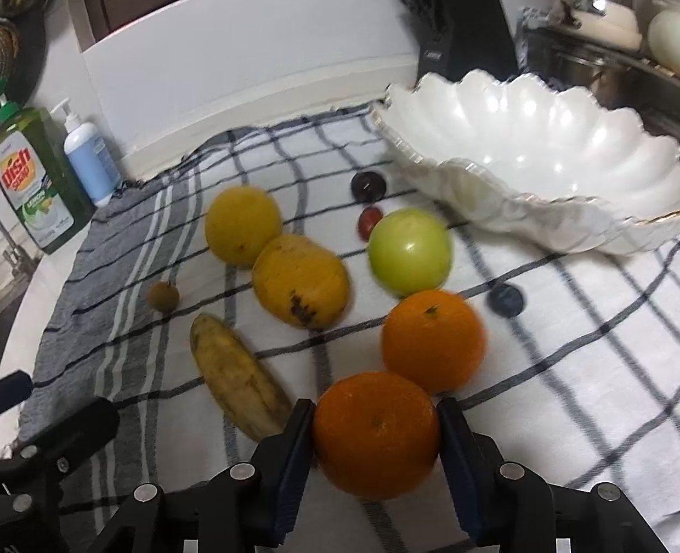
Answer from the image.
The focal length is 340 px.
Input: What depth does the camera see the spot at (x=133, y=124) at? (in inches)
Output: 16.8 inches
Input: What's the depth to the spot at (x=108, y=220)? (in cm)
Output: 36.6 centimeters
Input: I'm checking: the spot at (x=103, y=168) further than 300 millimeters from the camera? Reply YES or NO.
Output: YES
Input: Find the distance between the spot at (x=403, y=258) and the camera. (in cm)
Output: 16.9 centimeters
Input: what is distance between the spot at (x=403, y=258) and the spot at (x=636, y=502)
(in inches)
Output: 6.8 inches
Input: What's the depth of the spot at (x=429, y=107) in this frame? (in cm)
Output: 30.1 centimeters
